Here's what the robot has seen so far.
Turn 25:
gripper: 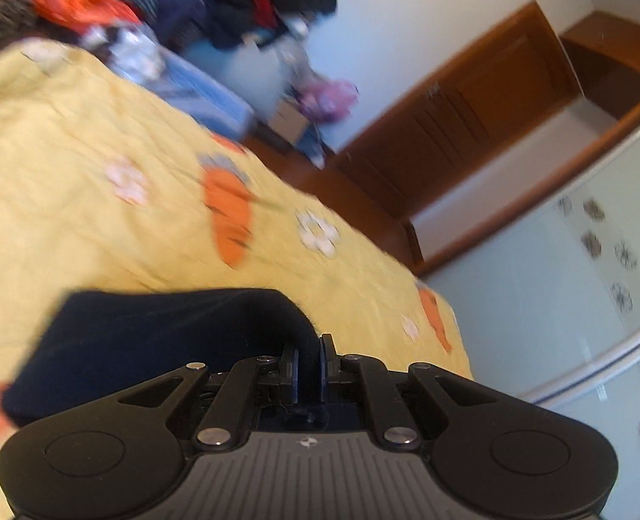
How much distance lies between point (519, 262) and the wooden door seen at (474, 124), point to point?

1.316 m

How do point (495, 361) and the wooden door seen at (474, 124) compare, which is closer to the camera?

point (495, 361)

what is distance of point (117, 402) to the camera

0.063 m

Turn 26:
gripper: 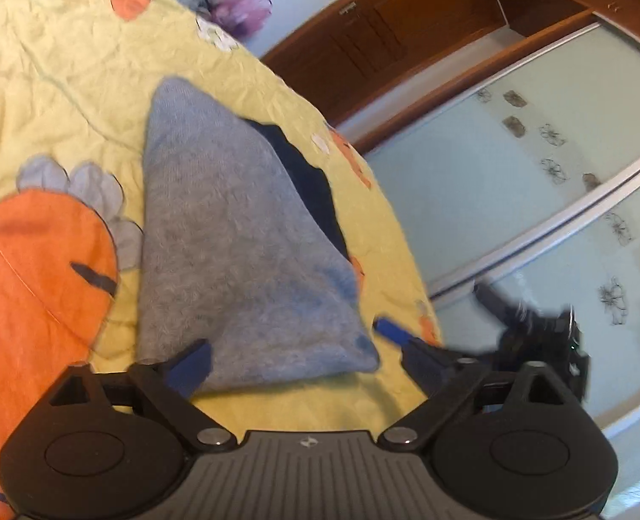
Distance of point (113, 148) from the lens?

0.184 m

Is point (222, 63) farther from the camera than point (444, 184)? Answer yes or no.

no

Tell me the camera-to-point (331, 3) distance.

1.629 m

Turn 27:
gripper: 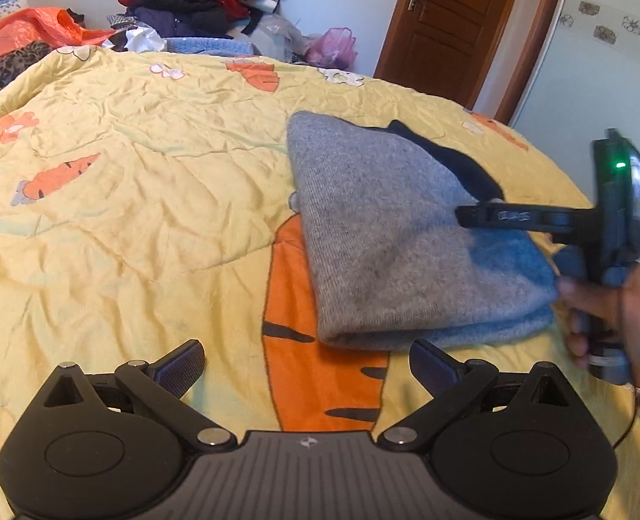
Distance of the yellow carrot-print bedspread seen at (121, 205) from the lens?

0.202 m

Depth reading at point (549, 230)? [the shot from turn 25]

1.137 m

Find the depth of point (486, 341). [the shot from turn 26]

0.963 m

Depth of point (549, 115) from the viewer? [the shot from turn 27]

1.049 m

